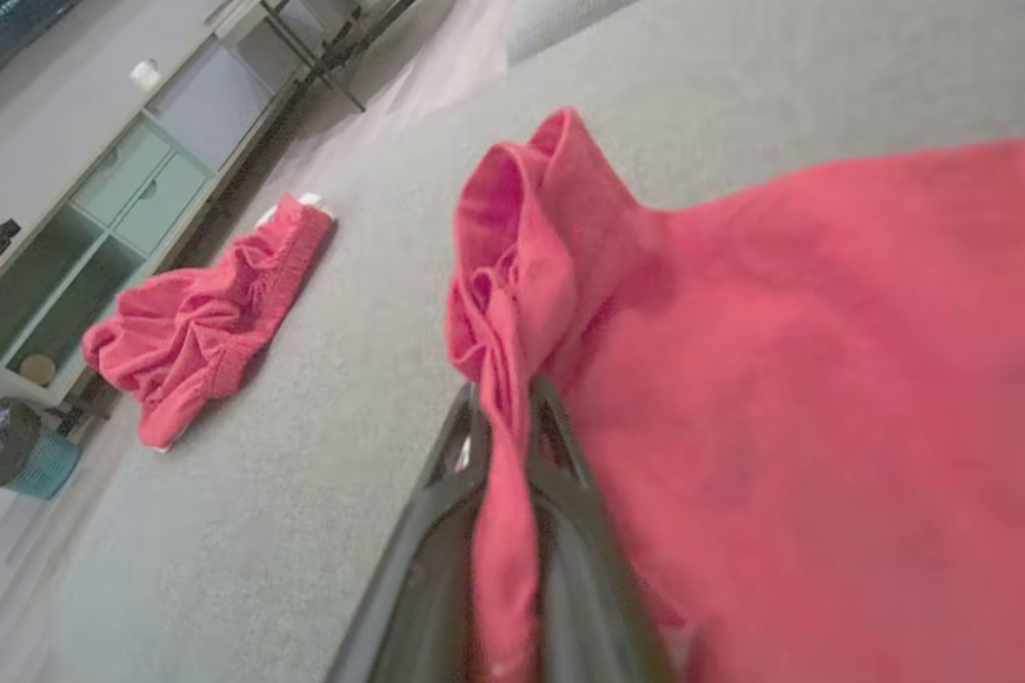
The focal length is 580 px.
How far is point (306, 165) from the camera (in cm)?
216.3
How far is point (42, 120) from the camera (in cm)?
208.2
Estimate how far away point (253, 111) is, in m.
2.395
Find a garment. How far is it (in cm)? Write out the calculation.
Location: (172, 349)
Endpoints: (122, 389), (329, 215)
Apparent size = √((329 − 122)² + (389 − 215)²) = 270 px
Physical size ≈ 18.3 cm
Distance = focal length × physical size ÷ apparent size = 580 × 18.3 ÷ 270 = 39.3 cm
